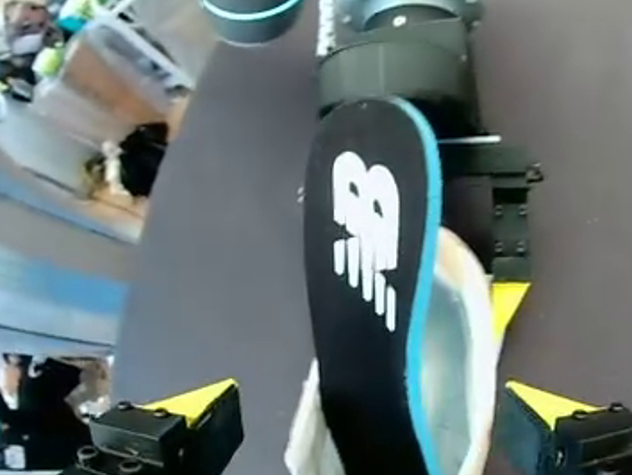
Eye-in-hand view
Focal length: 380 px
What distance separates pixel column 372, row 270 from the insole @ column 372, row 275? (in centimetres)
roughly 0.2 centimetres
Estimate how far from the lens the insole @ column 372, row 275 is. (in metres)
Close to 0.121 metres.
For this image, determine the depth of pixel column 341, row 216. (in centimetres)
Approximately 13.1 centimetres.
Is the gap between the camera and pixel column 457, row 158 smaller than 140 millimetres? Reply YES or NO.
NO
